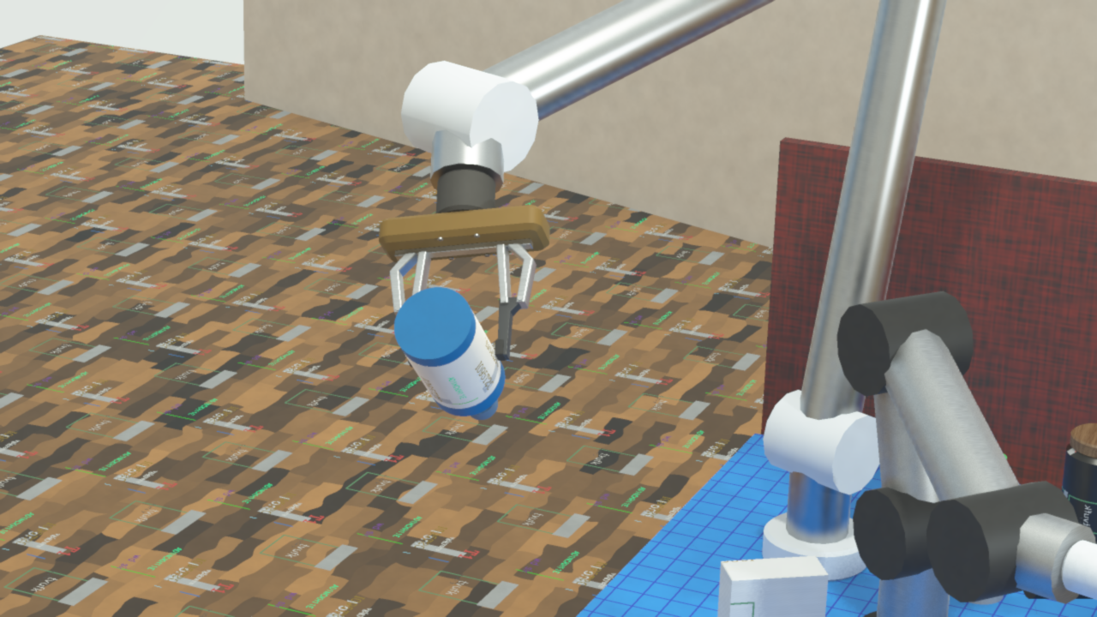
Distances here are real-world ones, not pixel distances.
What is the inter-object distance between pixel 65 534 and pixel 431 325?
259.5cm

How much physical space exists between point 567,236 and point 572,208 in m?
0.25

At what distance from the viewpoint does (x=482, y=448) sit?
490.5 cm

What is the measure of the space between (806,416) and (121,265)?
3.67 m

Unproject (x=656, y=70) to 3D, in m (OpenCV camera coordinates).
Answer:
(0.286, -0.633, 6.328)

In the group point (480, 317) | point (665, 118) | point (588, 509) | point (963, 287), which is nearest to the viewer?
point (963, 287)

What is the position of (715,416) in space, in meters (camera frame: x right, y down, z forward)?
(0.358, 0.231, 5.110)

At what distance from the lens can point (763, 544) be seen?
2.58 metres

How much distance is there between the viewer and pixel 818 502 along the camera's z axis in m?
2.53

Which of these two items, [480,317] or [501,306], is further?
[480,317]

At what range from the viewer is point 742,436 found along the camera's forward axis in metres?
5.01

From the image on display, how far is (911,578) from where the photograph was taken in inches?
90.51

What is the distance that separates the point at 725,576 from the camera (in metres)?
2.15

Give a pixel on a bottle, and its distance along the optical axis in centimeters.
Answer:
(450, 352), 201.5 centimeters

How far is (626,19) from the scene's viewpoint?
88.76 inches

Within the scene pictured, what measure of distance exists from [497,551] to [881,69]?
7.140ft

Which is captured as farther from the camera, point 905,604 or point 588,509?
point 588,509

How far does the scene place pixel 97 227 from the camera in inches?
244.33
